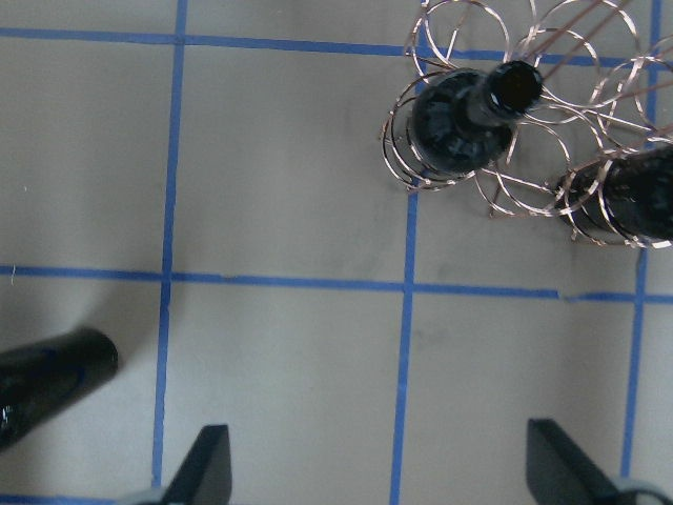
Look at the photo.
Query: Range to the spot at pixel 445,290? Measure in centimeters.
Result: 49.1 centimeters, roughly.
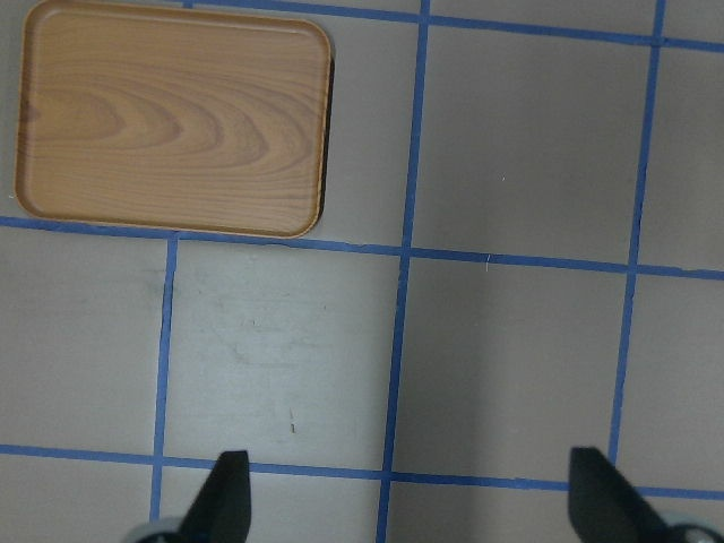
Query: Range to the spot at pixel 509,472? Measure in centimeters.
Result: 55.9 centimeters, roughly.
